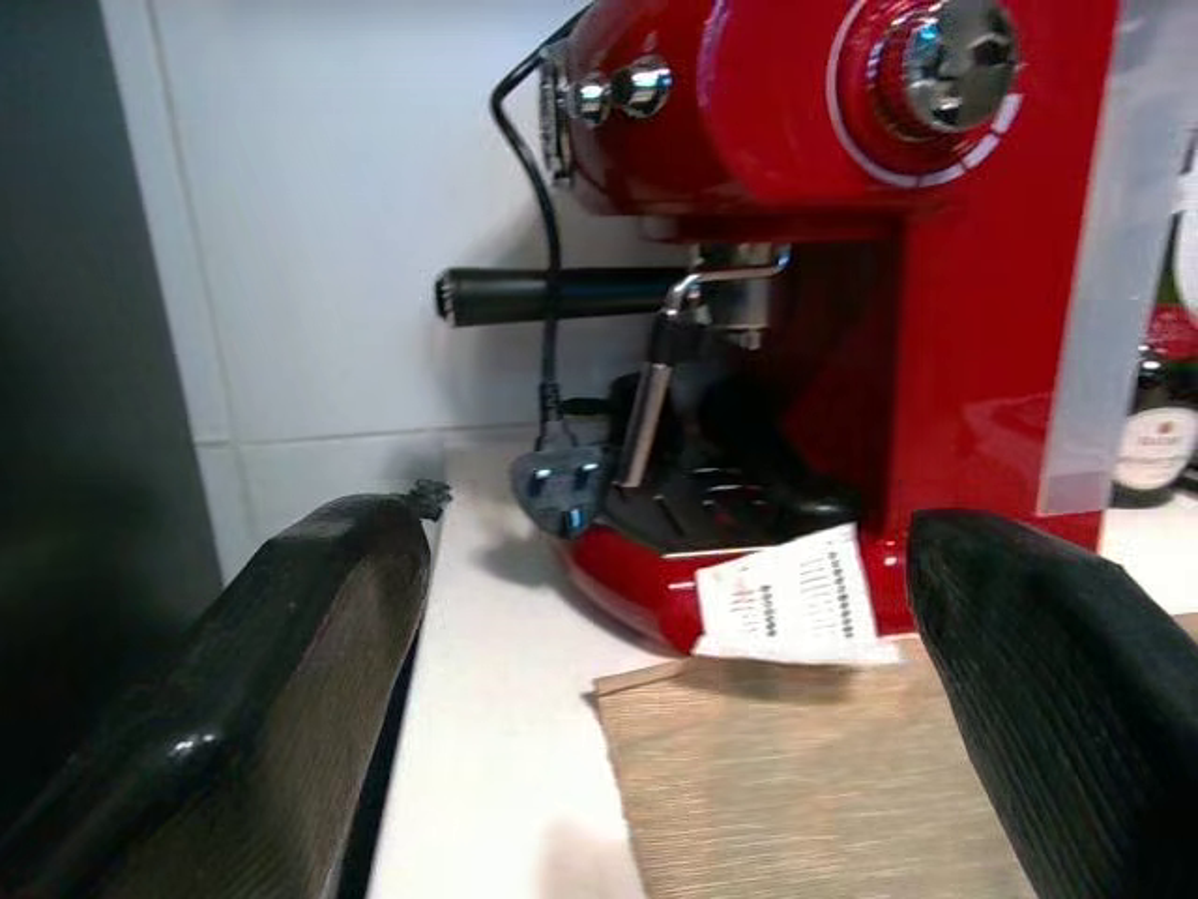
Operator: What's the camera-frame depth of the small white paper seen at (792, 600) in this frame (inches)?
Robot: 12.0 in.
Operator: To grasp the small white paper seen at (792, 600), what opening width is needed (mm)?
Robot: 48 mm.
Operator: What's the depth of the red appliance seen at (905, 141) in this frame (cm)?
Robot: 26.0 cm.
